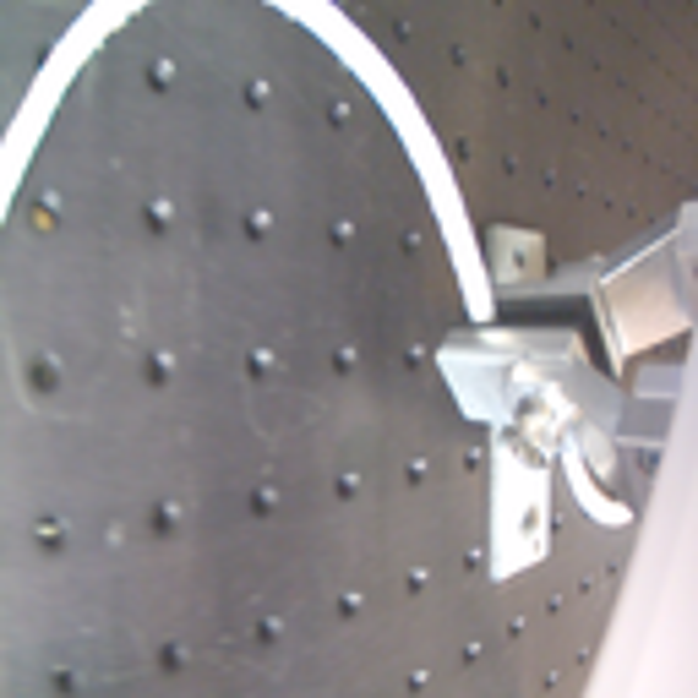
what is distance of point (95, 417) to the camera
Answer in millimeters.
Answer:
Point (95, 417) sits about 111 millimeters away.
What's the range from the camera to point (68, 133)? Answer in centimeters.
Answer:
11 centimeters, roughly.
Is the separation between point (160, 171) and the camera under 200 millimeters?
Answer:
Yes.
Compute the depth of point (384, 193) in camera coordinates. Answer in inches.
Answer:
It's roughly 6 inches from the lens.
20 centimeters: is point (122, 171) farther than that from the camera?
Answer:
No.
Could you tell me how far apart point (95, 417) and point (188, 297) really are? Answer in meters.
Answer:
Roughly 0.03 meters in a straight line.
